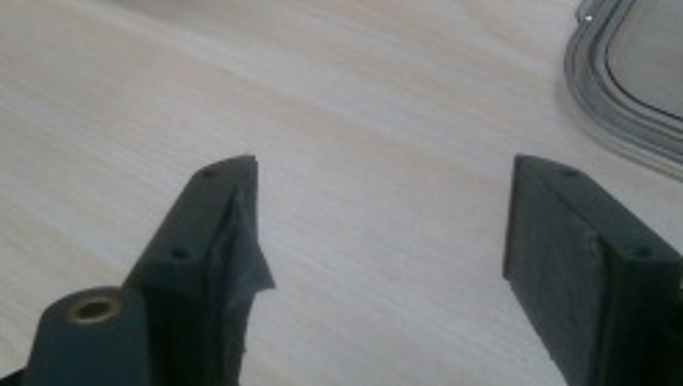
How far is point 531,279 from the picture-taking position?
9.8 centimetres

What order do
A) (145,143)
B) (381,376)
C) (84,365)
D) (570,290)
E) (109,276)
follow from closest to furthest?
(84,365) < (570,290) < (381,376) < (109,276) < (145,143)

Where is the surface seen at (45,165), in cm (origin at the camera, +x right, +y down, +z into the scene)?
(-10.7, -1.0, 21.6)

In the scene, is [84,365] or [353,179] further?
[353,179]

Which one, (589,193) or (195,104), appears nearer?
(589,193)

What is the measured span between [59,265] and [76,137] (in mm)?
50

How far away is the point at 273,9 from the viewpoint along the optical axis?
0.763 feet

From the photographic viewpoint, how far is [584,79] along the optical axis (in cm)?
19.3

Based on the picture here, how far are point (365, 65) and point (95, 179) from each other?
0.103 m

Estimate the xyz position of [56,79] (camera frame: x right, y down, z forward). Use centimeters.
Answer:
(-11.3, -4.5, 23.5)

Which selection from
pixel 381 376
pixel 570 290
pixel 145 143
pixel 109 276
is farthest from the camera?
pixel 145 143

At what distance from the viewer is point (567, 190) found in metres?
0.089

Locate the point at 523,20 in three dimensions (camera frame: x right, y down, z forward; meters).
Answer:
(0.064, -0.060, 0.209)

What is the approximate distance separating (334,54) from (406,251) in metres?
0.081

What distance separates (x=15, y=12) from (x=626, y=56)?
0.810 feet

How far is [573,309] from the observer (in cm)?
8.4

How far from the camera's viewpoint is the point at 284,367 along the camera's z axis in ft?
0.554

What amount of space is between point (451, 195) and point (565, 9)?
8.3cm

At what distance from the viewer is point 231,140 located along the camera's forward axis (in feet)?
0.679

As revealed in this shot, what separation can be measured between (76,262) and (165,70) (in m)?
0.079

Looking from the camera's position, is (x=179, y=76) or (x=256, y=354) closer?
(x=256, y=354)

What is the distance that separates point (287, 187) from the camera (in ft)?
0.640

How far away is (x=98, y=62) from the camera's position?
23.6cm
